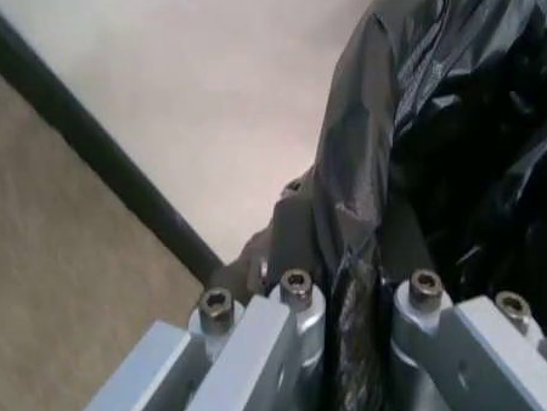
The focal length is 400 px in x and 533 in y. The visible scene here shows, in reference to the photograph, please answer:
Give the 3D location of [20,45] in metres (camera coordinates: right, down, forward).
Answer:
(-0.254, -0.121, 0.407)

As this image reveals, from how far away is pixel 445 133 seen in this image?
154 millimetres

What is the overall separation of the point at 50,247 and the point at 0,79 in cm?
14.2

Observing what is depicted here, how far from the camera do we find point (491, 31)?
14.1 cm

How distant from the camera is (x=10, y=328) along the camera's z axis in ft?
1.334

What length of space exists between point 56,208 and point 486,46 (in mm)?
458

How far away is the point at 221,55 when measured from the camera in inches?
14.97

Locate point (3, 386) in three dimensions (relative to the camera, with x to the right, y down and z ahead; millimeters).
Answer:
(-256, 128, 391)

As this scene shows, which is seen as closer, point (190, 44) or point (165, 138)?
point (190, 44)

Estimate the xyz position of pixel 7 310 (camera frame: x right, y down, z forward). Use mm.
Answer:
(-263, 78, 408)

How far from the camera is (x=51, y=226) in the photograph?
0.454 metres

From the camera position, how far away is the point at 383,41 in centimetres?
11.6

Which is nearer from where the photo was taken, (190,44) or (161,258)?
(190,44)

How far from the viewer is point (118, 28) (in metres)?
0.380

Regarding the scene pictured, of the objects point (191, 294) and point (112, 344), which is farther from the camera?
point (191, 294)

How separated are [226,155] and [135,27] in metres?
0.140

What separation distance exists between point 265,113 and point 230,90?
4.1cm

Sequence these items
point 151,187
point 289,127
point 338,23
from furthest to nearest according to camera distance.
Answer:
1. point 151,187
2. point 289,127
3. point 338,23

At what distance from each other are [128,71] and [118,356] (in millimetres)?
254

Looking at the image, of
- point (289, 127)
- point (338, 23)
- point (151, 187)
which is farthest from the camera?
point (151, 187)

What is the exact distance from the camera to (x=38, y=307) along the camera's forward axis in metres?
0.430

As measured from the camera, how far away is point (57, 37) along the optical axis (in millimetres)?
397

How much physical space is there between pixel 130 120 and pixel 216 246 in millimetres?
185
